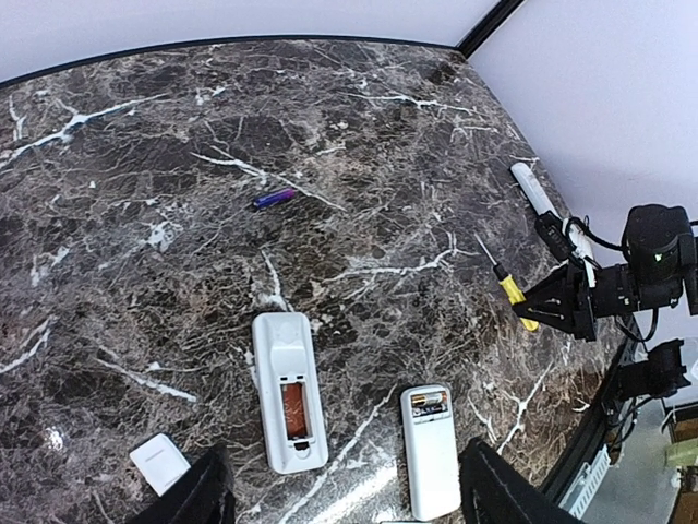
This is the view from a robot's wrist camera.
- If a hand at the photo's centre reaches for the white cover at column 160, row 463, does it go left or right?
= left
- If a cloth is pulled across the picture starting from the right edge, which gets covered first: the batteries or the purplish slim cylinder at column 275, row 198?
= the batteries
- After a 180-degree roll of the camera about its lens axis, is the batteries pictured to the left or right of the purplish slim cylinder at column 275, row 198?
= left
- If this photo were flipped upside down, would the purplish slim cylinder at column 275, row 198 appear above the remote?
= no
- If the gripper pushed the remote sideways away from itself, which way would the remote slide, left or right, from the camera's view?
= left
